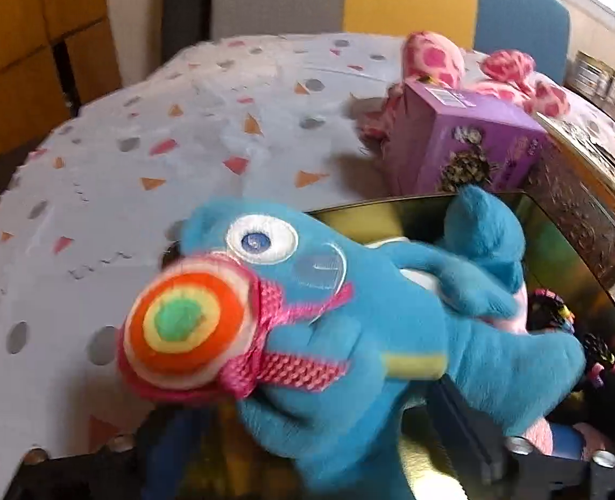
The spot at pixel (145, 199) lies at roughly 297 millimetres from the camera.
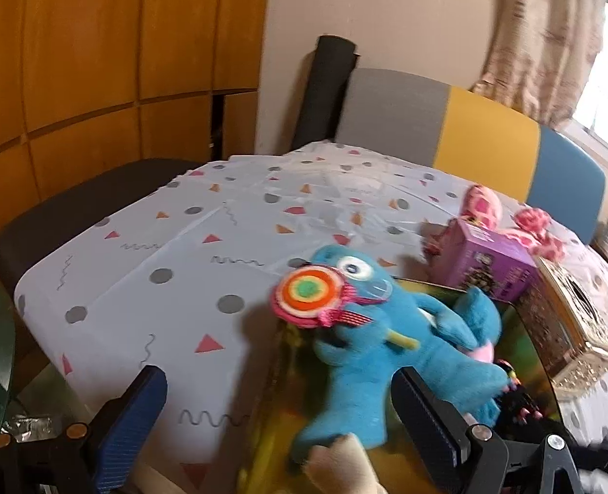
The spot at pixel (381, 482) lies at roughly 170 millimetres from the camera.
